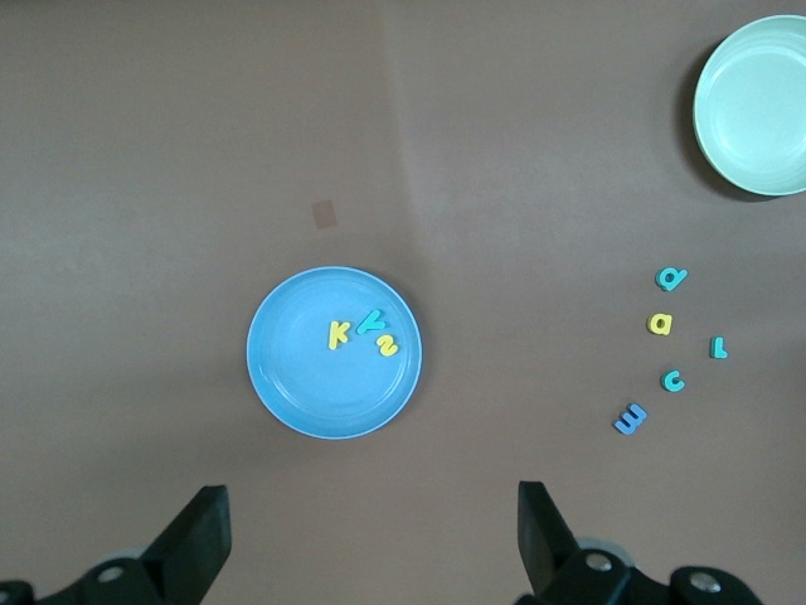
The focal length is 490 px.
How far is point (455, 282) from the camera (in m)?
0.574
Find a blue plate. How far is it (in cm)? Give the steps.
Location: (334, 390)
Edges: (247, 352), (421, 352)
Apparent size = 421 - 247 = 174 px
Physical size ≈ 19.6 cm
Distance = focal length * physical size / apparent size = 490 * 19.6 / 174 = 55.2 cm
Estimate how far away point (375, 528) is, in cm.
59.4
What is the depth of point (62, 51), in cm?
54.0
